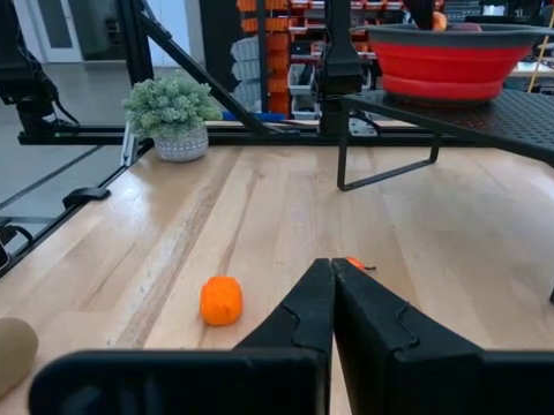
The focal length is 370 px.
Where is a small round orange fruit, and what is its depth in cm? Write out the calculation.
Location: (219, 289)
Opposite edges: (221, 276), (221, 325)
Size in pixels = 325 - 276 = 49 px
Real size ≈ 4.2 cm
Depth = focal length · real size / size in pixels = 370 · 4.2 / 49 = 31.7 cm
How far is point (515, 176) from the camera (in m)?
0.59
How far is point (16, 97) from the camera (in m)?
0.71
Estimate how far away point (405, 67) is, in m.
0.41
